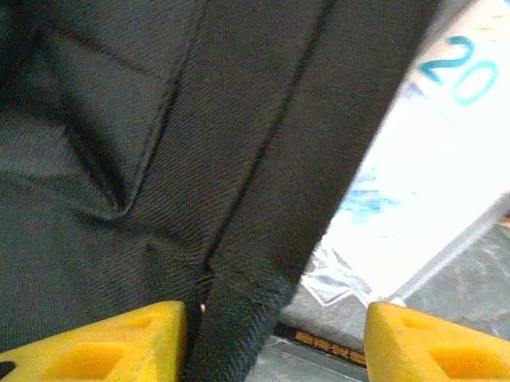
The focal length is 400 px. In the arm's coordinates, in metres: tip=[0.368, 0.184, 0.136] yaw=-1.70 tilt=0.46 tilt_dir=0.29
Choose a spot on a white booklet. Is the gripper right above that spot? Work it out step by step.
White booklet: at (479, 131)
Going straight down, the gripper lands at: (322, 229)
Error right in the image ≈ 0.073 m
Error up in the image ≈ 0.049 m
Image right, in the arm's axes = (cos(yaw), sin(yaw)) = (cos(-1.70), sin(-1.70)) = (-0.129, -0.992)
Image up, in the arm's axes = (-sin(yaw), cos(yaw)) = (0.992, -0.129)
Move = error right · image right + error up · image up = 0.073 · (-0.129, -0.992) + 0.049 · (0.992, -0.129) = (0.039, -0.079) m
New position = tip + move = (0.368, 0.184) + (0.039, -0.079) = (0.407, 0.105) m
Length of the move = √(0.039² + (-0.079)²) = 0.088 m
Lined up (within 0.02 m)? 0.088 ≥ 0.02, so no
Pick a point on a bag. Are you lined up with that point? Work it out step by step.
Bag: at (98, 131)
Going straight down, the gripper lands at: (322, 229)
Error right in the image ≈ -0.083 m
Error up in the image ≈ 0.048 m
Image right, in the arm's axes = (cos(yaw), sin(yaw)) = (cos(-1.70), sin(-1.70)) = (-0.129, -0.992)
Image up, in the arm's axes = (-sin(yaw), cos(yaw)) = (0.992, -0.129)
Move = error right · image right + error up · image up = -0.083 · (-0.129, -0.992) + 0.048 · (0.992, -0.129) = (0.058, 0.076) m
New position = tip + move = (0.368, 0.184) + (0.058, 0.076) = (0.426, 0.260) m
Length of the move = √(0.058² + 0.076²) = 0.096 m
Lined up (within 0.02 m)? 0.096 ≥ 0.02, so no
